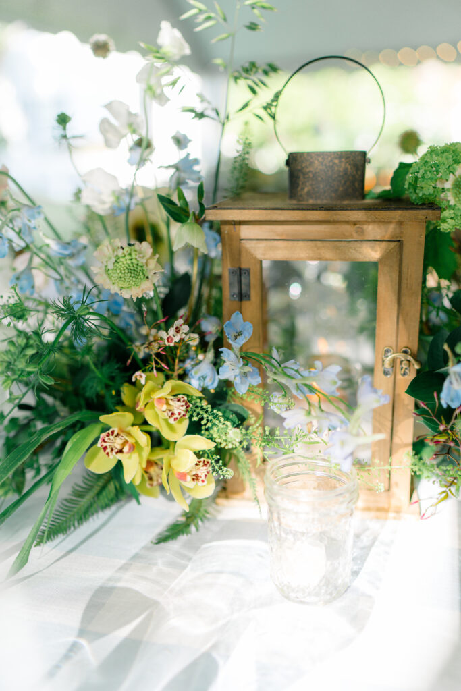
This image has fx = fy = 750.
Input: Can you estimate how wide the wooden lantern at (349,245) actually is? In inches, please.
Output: Approximately 8 inches
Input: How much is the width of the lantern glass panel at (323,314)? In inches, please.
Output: Approximately 4 inches
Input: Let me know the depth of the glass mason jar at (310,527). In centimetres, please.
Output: Approximately 58 centimetres
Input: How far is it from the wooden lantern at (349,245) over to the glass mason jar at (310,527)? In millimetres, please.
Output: Approximately 230 millimetres
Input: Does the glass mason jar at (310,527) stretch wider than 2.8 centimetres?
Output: Yes
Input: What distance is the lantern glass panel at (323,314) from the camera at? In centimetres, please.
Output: Approximately 66 centimetres
